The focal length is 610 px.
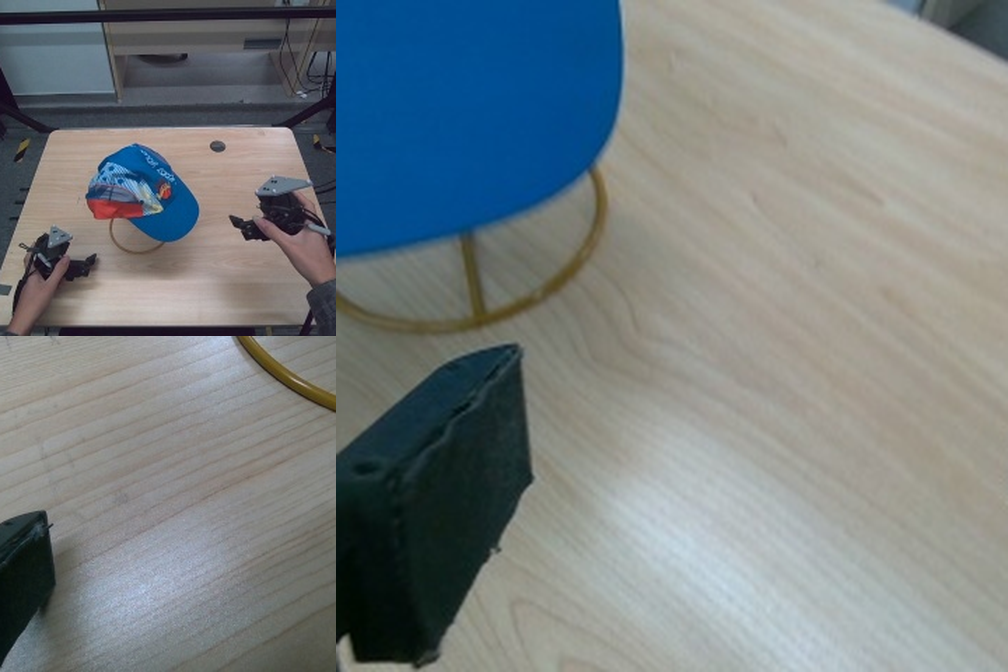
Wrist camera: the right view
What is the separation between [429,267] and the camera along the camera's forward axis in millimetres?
319

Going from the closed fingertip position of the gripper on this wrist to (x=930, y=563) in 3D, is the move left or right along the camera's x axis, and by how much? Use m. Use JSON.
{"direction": "right", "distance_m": 0.088}

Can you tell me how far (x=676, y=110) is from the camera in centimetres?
39.0

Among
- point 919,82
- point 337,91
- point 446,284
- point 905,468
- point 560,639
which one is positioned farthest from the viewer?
point 919,82

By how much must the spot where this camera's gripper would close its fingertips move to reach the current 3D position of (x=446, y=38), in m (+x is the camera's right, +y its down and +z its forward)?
(-0.075, -0.083, 0.049)

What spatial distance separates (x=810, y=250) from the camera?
327 millimetres

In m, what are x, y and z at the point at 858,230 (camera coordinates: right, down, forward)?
(0.105, -0.059, 0.335)

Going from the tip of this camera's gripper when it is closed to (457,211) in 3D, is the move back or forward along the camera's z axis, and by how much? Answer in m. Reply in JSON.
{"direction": "forward", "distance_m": 0.050}

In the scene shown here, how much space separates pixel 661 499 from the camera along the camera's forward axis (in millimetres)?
255

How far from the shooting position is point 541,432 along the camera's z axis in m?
0.271

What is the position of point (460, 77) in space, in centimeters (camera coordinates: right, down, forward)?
(-5.5, -6.7, 16.2)

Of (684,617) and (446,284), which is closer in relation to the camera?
(684,617)

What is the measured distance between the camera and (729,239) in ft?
1.086

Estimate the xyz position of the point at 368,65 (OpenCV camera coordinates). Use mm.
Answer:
(-74, -66, 154)

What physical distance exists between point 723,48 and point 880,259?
20.6 centimetres

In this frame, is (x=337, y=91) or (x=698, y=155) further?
(x=698, y=155)

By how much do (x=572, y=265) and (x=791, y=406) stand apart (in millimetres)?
132

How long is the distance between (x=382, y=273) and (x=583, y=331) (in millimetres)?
109

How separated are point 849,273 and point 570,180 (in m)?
0.190

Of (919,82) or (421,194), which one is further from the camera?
(919,82)

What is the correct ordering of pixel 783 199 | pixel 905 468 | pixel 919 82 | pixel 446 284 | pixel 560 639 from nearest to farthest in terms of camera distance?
1. pixel 560 639
2. pixel 905 468
3. pixel 446 284
4. pixel 783 199
5. pixel 919 82

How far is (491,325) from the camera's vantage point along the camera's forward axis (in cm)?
30.0

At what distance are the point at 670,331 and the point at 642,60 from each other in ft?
0.733

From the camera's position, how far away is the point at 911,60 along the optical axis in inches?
16.70

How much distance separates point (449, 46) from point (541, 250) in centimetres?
16.8

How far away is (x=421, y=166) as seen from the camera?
15.9 cm

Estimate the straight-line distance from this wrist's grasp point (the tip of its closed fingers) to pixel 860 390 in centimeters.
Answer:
18.5
